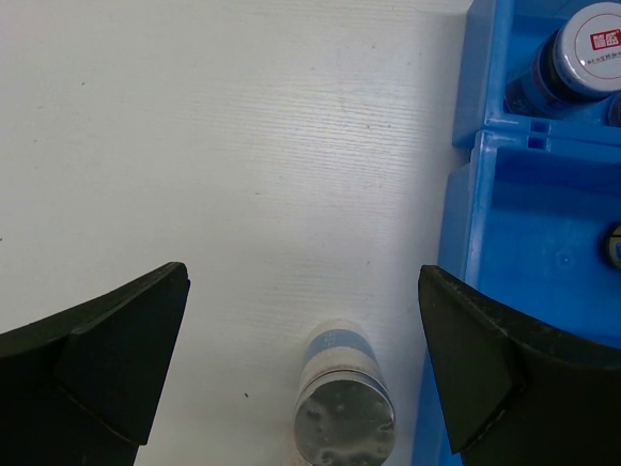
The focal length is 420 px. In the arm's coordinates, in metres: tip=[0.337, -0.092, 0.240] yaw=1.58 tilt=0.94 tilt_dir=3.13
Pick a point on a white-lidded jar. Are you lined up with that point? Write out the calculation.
White-lidded jar: pixel (600, 51)
Spot straight below the gripper: (307, 259)
Offset right in the picture: about 0.195 m
Offset up in the picture: about 0.139 m
Picture right, in the arm's axes = (cos(yaw), sin(yaw)) = (cos(1.58), sin(1.58)) = (-0.009, 1.000)
Picture up, in the arm's axes = (-sin(yaw), cos(yaw)) = (-1.000, -0.009)
Move = offset right * picture right + offset up * picture up = 0.195 * (-0.009, 1.000) + 0.139 * (-1.000, -0.009) = (-0.141, 0.194) m
Goal = tip + move = (0.337, -0.092) + (-0.141, 0.194) = (0.196, 0.102) m
Length of the move = sqrt((-0.141)^2 + 0.194^2) = 0.240 m
Lined up (within 0.02 m)? 0.240 >= 0.02, so no
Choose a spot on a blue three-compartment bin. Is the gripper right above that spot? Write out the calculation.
Blue three-compartment bin: pixel (543, 185)
Spot straight below the gripper: (307, 259)
Offset right in the picture: about 0.208 m
Offset up in the picture: about 0.065 m
Picture right, in the arm's axes = (cos(yaw), sin(yaw)) = (cos(1.58), sin(1.58)) = (-0.009, 1.000)
Picture up, in the arm's axes = (-sin(yaw), cos(yaw)) = (-1.000, -0.009)
Move = offset right * picture right + offset up * picture up = 0.208 * (-0.009, 1.000) + 0.065 * (-1.000, -0.009) = (-0.067, 0.207) m
Goal = tip + move = (0.337, -0.092) + (-0.067, 0.207) = (0.270, 0.115) m
Length of the move = sqrt((-0.067)^2 + 0.207^2) = 0.218 m
Lined up (within 0.02 m)? 0.218 >= 0.02, so no
